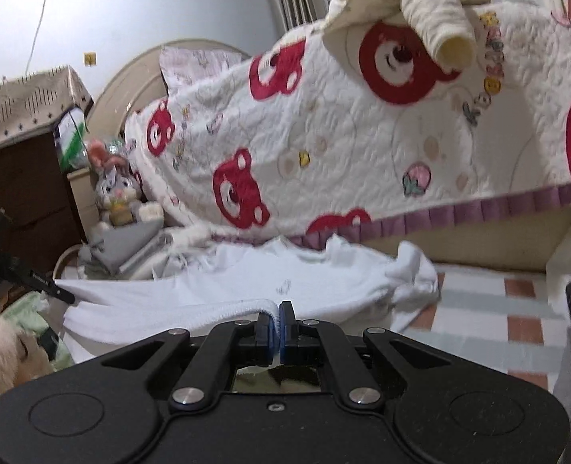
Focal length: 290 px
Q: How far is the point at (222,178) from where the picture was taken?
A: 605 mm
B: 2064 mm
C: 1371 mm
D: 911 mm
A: D: 911 mm
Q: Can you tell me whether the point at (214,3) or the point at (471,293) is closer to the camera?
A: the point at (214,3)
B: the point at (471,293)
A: B: the point at (471,293)
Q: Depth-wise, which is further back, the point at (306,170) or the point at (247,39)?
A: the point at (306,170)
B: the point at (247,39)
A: B: the point at (247,39)
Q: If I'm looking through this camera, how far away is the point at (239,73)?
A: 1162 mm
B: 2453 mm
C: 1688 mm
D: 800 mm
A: D: 800 mm
